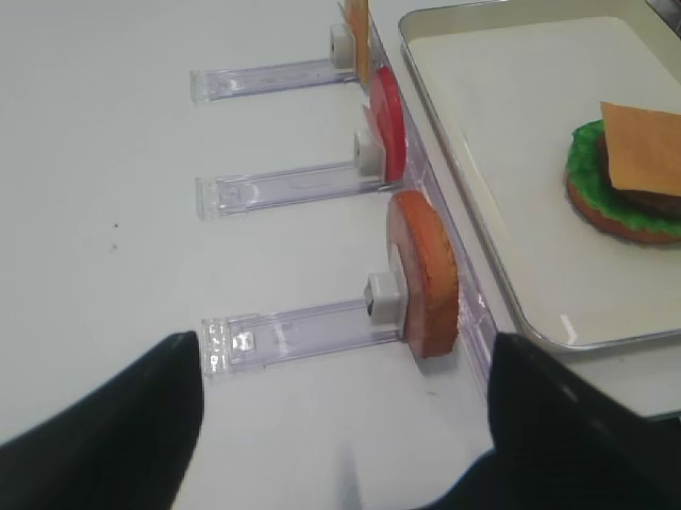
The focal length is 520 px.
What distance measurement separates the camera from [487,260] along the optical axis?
36.7 cm

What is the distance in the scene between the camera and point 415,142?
43.3cm

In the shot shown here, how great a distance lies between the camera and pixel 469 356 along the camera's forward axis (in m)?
0.329

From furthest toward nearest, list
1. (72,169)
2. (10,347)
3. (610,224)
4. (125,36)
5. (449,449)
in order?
1. (125,36)
2. (72,169)
3. (610,224)
4. (10,347)
5. (449,449)

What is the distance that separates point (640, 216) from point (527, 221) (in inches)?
2.89

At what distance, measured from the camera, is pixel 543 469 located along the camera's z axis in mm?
92

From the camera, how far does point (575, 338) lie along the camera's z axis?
0.338m

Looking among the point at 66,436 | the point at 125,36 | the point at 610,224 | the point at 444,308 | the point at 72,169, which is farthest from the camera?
the point at 125,36

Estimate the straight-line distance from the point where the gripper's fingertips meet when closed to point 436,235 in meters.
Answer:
0.155

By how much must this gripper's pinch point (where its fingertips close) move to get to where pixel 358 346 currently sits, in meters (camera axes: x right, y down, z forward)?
(0.009, 0.046, 0.214)

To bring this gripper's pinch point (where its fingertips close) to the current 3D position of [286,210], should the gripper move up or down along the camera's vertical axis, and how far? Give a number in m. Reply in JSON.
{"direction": "up", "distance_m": 0.044}

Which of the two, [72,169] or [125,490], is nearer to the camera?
[125,490]

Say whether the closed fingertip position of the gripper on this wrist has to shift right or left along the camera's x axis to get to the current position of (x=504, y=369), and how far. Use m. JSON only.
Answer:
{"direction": "right", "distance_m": 0.033}

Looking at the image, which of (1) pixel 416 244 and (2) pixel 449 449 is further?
(2) pixel 449 449

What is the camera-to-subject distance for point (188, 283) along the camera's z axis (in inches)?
14.39

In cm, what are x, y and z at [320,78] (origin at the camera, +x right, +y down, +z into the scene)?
(-2.0, -14.5, 49.4)

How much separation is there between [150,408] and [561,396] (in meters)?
0.070

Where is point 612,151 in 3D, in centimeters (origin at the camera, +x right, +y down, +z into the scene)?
(18.7, -5.5, 36.3)

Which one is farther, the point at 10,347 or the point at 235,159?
the point at 235,159

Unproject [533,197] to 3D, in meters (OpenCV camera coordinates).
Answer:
(0.149, -0.027, 0.407)

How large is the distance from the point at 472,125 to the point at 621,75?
155 millimetres

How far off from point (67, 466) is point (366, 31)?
427 mm

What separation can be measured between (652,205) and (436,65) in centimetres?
23.8

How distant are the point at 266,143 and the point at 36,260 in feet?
0.638

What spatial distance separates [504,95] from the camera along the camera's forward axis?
475mm

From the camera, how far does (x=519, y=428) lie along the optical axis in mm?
101

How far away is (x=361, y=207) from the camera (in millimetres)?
403
